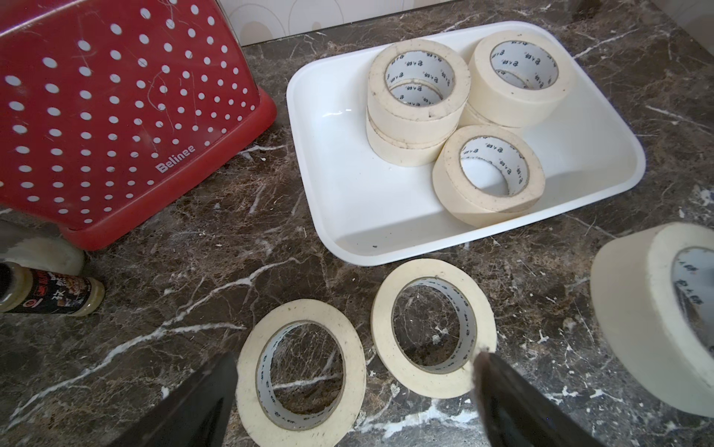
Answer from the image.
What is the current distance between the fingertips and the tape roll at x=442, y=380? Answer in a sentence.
From the fingertips, the distance to the tape roll at x=442, y=380 comes to 16.4 cm.
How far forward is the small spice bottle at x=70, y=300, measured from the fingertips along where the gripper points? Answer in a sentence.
Measured along the approach axis, the fingertips are short of the small spice bottle at x=70, y=300 by 12.7 cm.
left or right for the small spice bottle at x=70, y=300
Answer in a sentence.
For alignment with the small spice bottle at x=70, y=300, the direction of travel is left.
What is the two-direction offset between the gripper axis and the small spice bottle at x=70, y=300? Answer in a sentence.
The gripper should go 28.2 cm to the left and 8.8 cm down.
